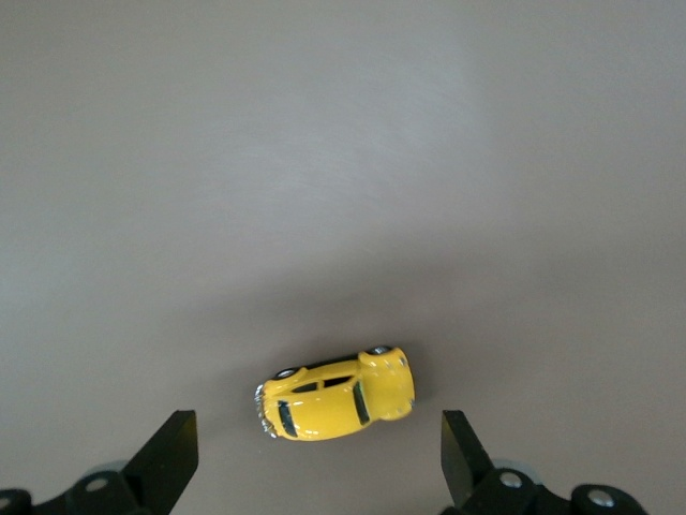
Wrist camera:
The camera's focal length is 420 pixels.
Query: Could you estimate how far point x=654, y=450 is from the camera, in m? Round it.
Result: approximately 0.30 m
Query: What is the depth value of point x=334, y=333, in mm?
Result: approximately 294 mm
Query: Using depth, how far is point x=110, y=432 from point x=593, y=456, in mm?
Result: approximately 355 mm
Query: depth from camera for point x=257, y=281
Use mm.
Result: approximately 289 mm
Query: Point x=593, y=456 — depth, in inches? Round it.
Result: approximately 12 in
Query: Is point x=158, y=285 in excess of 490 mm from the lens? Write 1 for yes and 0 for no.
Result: 0
